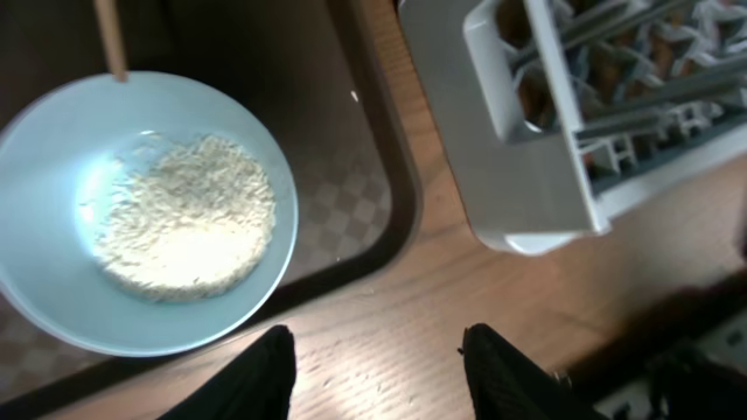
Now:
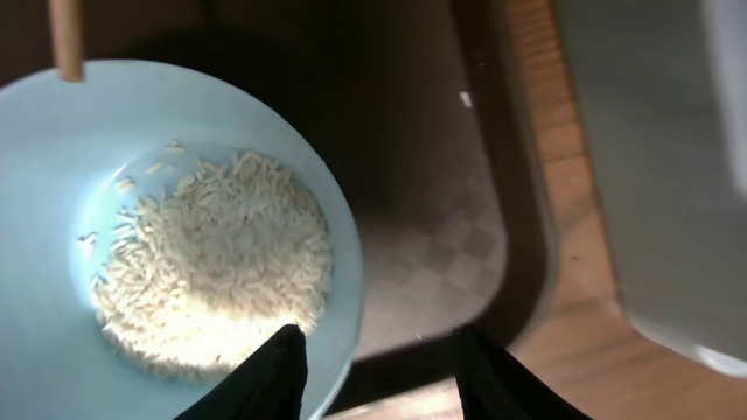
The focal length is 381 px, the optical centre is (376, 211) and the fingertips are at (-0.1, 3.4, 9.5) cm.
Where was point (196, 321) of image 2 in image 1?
[182, 247]
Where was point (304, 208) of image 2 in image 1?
[251, 171]
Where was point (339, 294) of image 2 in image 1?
[281, 226]
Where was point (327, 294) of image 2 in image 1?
[272, 226]
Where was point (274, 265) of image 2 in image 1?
[235, 207]
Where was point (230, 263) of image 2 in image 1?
[204, 207]
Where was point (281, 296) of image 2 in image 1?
[241, 228]
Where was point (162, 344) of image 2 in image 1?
[153, 274]
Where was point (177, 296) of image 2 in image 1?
[167, 233]
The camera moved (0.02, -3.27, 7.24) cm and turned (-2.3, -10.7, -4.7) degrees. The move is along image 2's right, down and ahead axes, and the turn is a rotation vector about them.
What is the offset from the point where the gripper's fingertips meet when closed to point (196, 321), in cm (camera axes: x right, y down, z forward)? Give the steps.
Match in image 1: (182, 247)
Lens distortion: small
Corrected for the turn = (182, 247) rotated by (2.3, 10.7, 4.7) degrees = (263, 218)
Shift in y = 218 - 321 = -103 px
Pixels from centre = 218 - 211 = 7 px
Depth = (focal length × move down - pixels from centre × move ahead) / shift = (381 × (-3.27) - 7 × 7.24) / (-103) = (-1245.87 - 50.68) / (-103) = -1296.55 / (-103) = 12.6 cm
Right of the camera = (x - centre x) × depth / focal length = (196 - 376) × 12.6 / 381 = -6.0 cm
Down from the camera = (y - centre y) × depth / focal length = (321 - 211) × 12.6 / 381 = 3.6 cm
Offset = (right, down, depth) - fingertips = (-6.0, 3.6, 12.6) - (-0.1, 3.4, 9.5) = (-5.9, 0.2, 3.1) cm
Would closing now pinch that exact spot? no
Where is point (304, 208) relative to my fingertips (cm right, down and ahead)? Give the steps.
Match in image 1: (251, 171)
Lens distortion: small
Corrected for the turn = (251, 171) rotated by (2.3, 10.7, 4.7) degrees = (330, 150)
Shift in y = 150 - 208 = -58 px
Pixels from centre = 150 - 211 = -61 px
Depth = (focal length × move down - pixels from centre × move ahead) / shift = (381 × (-3.27) - (-61) × 7.24) / (-58) = (-1245.87 - (-441.64)) / (-58) = -804.23 / (-58) = 13.9 cm
Right of the camera = (x - centre x) × depth / focal length = (304 - 376) × 13.9 / 381 = -2.6 cm
Down from the camera = (y - centre y) × depth / focal length = (208 - 211) × 13.9 / 381 = -0.1 cm
Offset = (right, down, depth) - fingertips = (-2.6, -0.1, 13.9) - (-0.1, 3.4, 9.5) = (-2.5, -3.5, 4.4) cm
Would closing now pinch that exact spot? no
